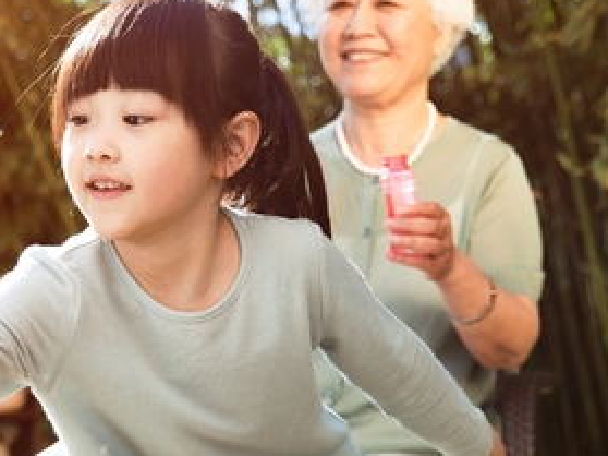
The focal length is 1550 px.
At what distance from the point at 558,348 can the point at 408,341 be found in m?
2.90

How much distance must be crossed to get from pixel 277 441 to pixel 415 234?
374mm

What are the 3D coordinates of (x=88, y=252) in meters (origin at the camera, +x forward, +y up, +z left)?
(1.53, -0.02, 0.21)

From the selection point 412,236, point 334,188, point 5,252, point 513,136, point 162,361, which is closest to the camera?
point 162,361

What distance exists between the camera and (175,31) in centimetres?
151

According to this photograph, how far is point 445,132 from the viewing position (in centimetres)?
233

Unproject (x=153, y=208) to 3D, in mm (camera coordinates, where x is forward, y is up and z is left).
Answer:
(1465, 19, 142)

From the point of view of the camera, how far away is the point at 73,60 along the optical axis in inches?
59.9

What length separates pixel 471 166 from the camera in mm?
2290

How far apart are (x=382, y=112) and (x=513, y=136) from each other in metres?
2.20

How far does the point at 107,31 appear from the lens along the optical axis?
1.51 meters

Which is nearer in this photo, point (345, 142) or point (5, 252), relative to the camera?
point (345, 142)

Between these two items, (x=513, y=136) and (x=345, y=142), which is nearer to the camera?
(x=345, y=142)

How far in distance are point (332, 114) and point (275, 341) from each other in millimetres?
2393

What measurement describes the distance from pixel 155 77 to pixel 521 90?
2.82 metres

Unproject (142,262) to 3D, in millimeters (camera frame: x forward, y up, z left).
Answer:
(1544, -35, 161)

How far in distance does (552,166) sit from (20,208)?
74.6 inches

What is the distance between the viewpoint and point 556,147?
443cm

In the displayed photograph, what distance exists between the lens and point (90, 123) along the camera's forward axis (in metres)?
1.49

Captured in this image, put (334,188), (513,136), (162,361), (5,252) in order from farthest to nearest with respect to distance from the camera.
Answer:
(5,252)
(513,136)
(334,188)
(162,361)

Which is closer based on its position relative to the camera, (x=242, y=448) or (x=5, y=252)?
(x=242, y=448)

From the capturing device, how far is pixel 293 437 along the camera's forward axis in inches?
62.8

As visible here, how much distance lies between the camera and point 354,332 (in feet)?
5.25
